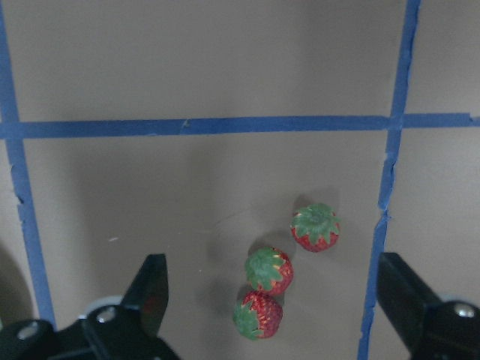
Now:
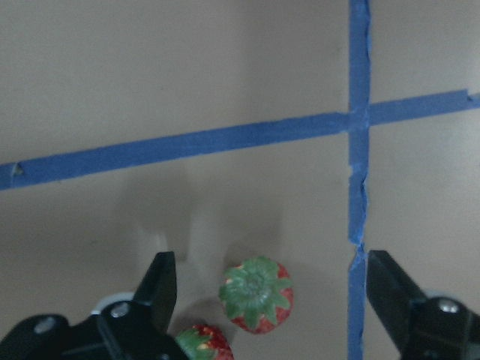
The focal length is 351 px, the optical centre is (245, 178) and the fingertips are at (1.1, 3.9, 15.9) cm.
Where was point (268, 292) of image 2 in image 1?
[326, 222]
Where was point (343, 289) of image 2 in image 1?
[370, 241]
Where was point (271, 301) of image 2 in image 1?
[328, 227]
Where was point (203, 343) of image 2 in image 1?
[276, 254]
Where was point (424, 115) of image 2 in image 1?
[440, 126]
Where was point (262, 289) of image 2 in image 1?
[322, 220]
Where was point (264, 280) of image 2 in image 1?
[324, 215]
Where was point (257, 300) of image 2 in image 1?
[319, 225]
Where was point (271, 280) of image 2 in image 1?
[329, 215]
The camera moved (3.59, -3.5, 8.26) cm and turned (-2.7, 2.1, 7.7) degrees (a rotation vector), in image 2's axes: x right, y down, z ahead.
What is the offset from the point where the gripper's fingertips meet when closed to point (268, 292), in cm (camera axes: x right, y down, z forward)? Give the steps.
Match in image 1: (326, 222)
Lens distortion: small
With the camera's turn undone = (326, 222) rotated by (2.7, -2.1, -7.7) degrees = (316, 195)
Disparity in y = 195 − 292 = -97 px
Pixels from centre = 195 − 178 = 17 px
Depth = (focal length × move down − pixels from centre × move ahead) / disparity = (351 × (-3.5) − 17 × 8.26) / (-97) = (-1228.5 − 140.42) / (-97) = -1368.92 / (-97) = 14.1 cm
Right of the camera = (x − centre x) × depth / focal length = (268 − 245) × 14.1 / 351 = 0.9 cm
Down from the camera = (y − centre y) × depth / focal length = (292 − 178) × 14.1 / 351 = 4.6 cm
Offset = (right, down, depth) − fingertips = (0.9, 4.6, 14.1) − (1.1, 3.9, 15.9) = (-0.2, 0.7, -1.8) cm
Between the fingers? yes
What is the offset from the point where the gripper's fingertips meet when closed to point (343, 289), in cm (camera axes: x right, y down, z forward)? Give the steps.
Match in image 1: (370, 241)
Lens distortion: small
With the camera's turn undone = (370, 241) rotated by (2.7, -2.1, -7.7) degrees = (361, 207)
Disparity in y = 207 − 289 = -82 px
Pixels from centre = 207 − 178 = 29 px
Depth = (focal length × move down − pixels from centre × move ahead) / disparity = (351 × (-3.5) − 29 × 8.26) / (-82) = (-1228.5 − 239.54) / (-82) = -1468.04 / (-82) = 17.9 cm
Right of the camera = (x − centre x) × depth / focal length = (343 − 245) × 17.9 / 351 = 5.0 cm
Down from the camera = (y − centre y) × depth / focal length = (289 − 178) × 17.9 / 351 = 5.7 cm
Offset = (right, down, depth) − fingertips = (5.0, 5.7, 17.9) − (1.1, 3.9, 15.9) = (3.9, 1.8, 2.0) cm
Between the fingers? no
